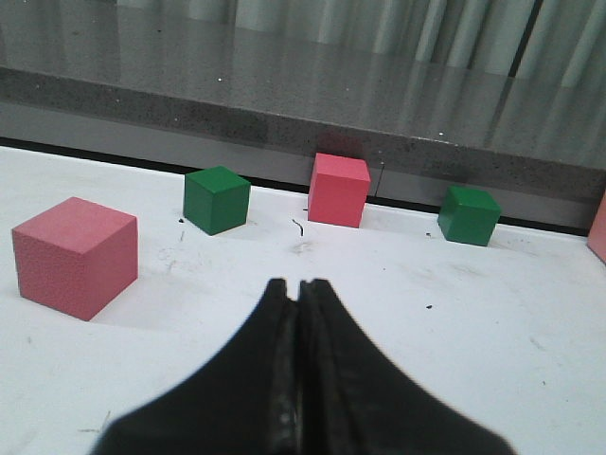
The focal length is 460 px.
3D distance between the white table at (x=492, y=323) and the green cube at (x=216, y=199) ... 276mm
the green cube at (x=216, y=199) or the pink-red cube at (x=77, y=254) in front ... the pink-red cube
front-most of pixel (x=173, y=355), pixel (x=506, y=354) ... pixel (x=173, y=355)
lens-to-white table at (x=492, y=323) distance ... 413mm
